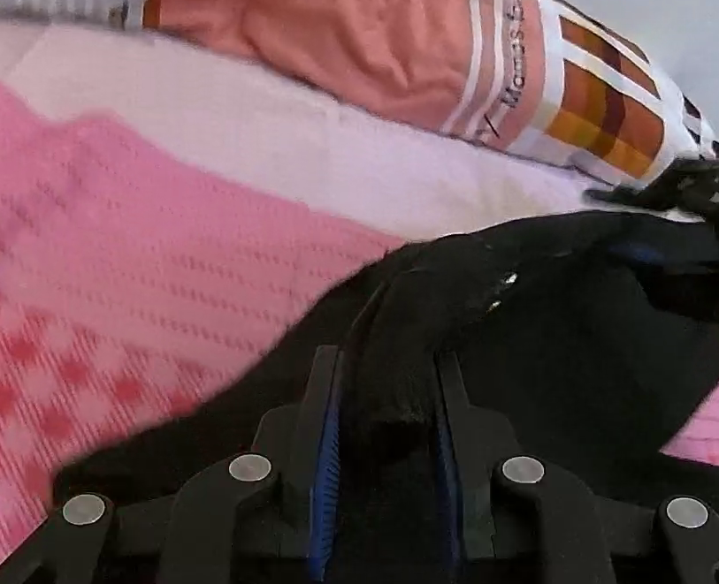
I'm wondering how far the surface at (291, 185) is from the surface at (164, 226). Round it.

10 cm.

I'm wondering how far the surface at (90, 276) is from the surface at (483, 578). Round it.

23 cm.

I'm wondering how far the surface at (8, 466) is from the surface at (188, 178). Round it.

20 cm.

In terms of distance to the camera, which is greater: the surface at (8, 466) or the surface at (164, 226)?

The surface at (164, 226).

Please tell me whether the surface at (90, 276) or the surface at (342, 23) is farther from the camera.

The surface at (342, 23).

